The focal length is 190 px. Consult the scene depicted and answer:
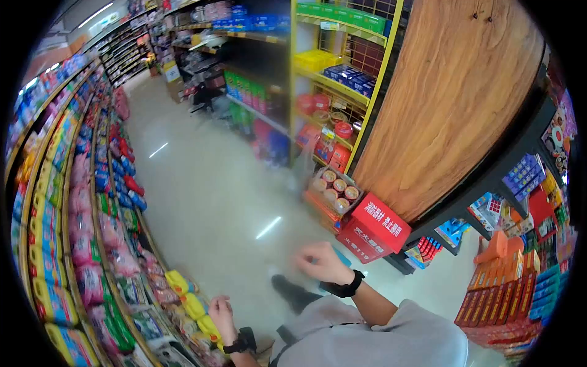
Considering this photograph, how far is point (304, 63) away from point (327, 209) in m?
0.900

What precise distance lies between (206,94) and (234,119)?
2.038 feet

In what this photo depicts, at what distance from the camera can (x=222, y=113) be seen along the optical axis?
78.16 inches

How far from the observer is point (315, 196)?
1.297 metres

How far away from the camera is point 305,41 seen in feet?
2.616

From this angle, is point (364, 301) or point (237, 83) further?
point (237, 83)

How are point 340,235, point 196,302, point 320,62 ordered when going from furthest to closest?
point 340,235 → point 196,302 → point 320,62

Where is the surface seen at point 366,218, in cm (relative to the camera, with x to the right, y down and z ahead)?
(42.0, 20.2, 101.9)

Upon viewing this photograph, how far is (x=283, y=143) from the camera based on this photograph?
1512 mm

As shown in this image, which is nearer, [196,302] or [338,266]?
[338,266]

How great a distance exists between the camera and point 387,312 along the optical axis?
1.078ft

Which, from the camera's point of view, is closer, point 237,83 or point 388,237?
point 388,237

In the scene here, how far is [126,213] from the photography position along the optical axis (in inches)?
48.86

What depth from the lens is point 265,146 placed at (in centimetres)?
173.9

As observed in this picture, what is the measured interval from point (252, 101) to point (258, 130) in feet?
0.992

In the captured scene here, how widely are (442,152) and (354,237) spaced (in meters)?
0.809

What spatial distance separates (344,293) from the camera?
33.8 cm

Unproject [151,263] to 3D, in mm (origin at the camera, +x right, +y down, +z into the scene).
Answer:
(-1075, 600, 1037)

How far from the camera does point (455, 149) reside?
0.541 metres

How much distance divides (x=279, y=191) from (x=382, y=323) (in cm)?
144.6

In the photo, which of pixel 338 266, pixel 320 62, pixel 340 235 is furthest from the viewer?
pixel 340 235

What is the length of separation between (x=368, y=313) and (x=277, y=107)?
133.3cm

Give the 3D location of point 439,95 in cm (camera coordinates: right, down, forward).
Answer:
(53.6, -32.5, 48.4)
